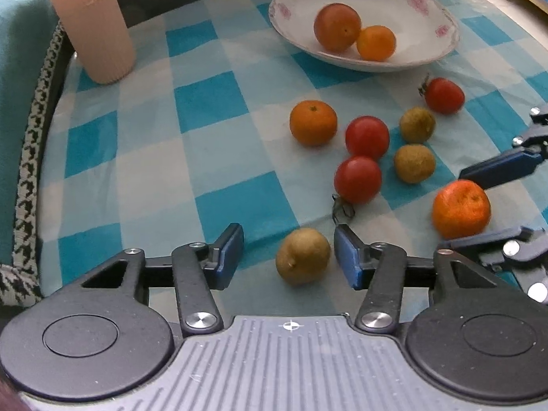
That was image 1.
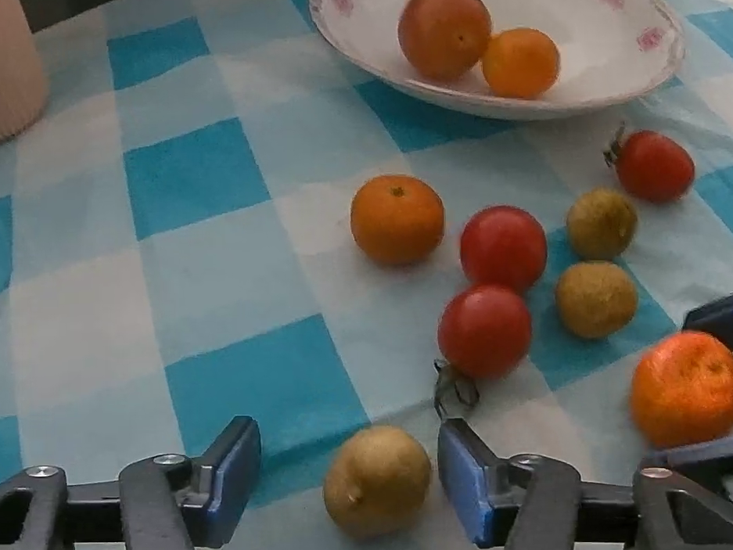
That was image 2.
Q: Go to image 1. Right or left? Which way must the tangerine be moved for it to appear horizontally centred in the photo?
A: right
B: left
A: B
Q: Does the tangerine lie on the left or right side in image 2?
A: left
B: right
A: B
